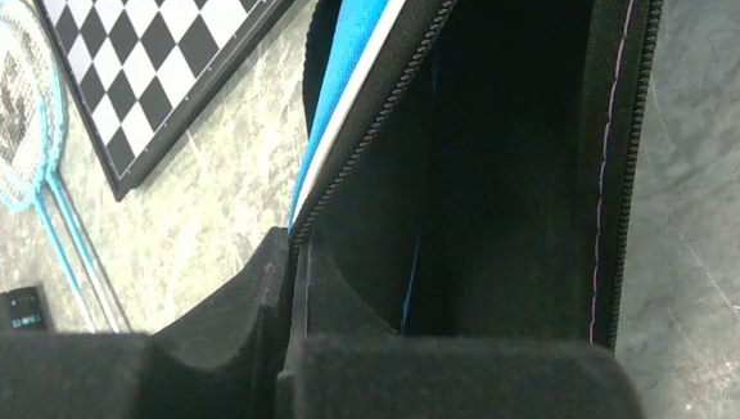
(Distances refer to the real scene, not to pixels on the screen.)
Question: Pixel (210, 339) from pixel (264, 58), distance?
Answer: The direct distance between pixel (210, 339) and pixel (264, 58) works out to 34.3 centimeters.

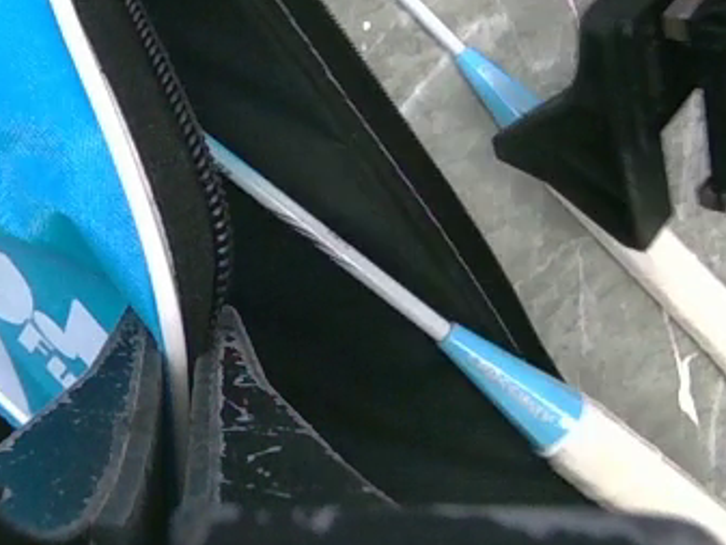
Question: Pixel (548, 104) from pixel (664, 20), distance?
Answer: The direct distance between pixel (548, 104) and pixel (664, 20) works out to 6.8 centimeters.

